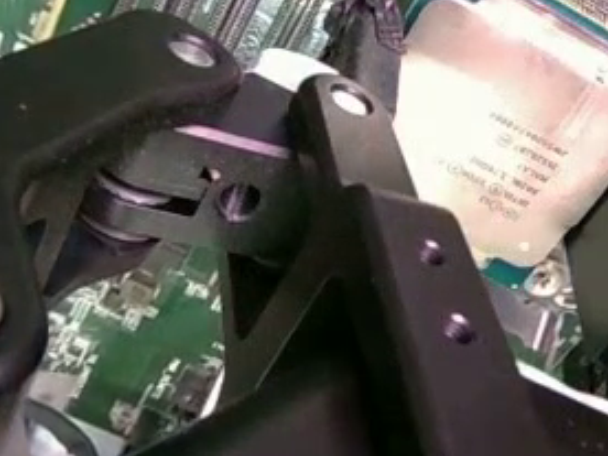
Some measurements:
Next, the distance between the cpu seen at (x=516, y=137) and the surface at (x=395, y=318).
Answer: Somewhere around 79 millimetres.
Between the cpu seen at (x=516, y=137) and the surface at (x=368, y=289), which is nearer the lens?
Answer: Closer: the surface at (x=368, y=289)
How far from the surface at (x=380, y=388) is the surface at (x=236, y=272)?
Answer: Somewhere around 44 millimetres.
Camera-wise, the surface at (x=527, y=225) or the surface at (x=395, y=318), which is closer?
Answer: That's the surface at (x=395, y=318).
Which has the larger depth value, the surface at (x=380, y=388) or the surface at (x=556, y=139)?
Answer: It's the surface at (x=556, y=139).
